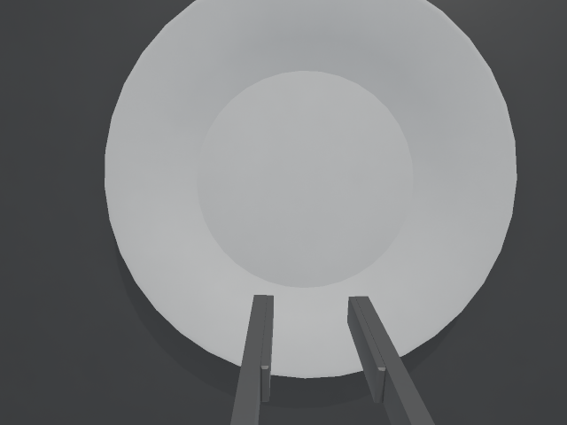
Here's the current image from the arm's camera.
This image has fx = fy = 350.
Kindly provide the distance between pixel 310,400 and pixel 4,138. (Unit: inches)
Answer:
around 11.1 in
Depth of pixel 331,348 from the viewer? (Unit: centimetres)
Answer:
around 22.6 cm
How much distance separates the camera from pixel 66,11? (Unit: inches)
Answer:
around 9.3 in
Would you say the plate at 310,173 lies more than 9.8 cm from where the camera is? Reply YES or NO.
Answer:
YES
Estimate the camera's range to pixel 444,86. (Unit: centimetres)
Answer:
around 20.9 cm
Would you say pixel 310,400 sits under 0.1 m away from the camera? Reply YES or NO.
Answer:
NO
